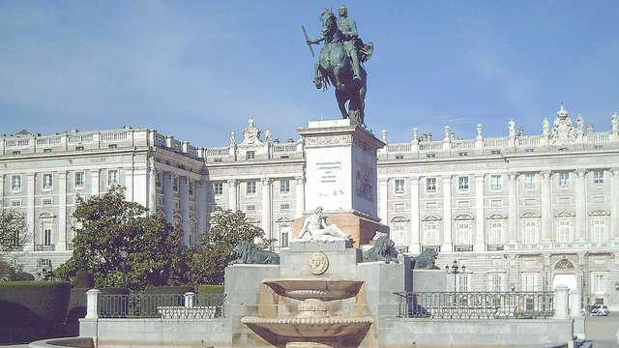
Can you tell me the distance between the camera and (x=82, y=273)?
49.3 meters

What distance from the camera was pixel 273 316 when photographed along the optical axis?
24797 millimetres

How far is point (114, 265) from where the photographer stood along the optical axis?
183 ft

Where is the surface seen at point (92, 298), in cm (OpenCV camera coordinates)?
(-567, 324, 2742)

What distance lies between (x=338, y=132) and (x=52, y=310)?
19322 mm

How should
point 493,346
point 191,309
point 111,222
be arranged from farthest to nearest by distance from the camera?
1. point 111,222
2. point 191,309
3. point 493,346

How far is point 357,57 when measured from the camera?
87.6 feet

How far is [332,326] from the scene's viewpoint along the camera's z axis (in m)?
23.3

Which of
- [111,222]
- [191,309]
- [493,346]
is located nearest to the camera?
[493,346]

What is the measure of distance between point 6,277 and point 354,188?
35.8 m

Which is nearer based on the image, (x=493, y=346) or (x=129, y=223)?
(x=493, y=346)

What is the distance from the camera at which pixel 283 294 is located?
81.4ft

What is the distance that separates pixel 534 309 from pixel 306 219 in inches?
226

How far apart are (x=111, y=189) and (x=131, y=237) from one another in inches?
220

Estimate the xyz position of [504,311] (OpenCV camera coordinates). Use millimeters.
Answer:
(4449, 3146, 23984)

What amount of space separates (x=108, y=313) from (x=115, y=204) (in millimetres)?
30891

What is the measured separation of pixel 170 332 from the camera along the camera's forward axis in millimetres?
25500

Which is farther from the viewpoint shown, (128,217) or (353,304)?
(128,217)

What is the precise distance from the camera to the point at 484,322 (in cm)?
2298

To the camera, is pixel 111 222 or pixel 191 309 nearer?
pixel 191 309

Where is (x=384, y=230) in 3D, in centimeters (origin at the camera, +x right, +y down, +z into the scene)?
(193, 145, 2702)

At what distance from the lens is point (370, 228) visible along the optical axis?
2588 cm

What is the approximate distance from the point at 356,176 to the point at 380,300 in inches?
138
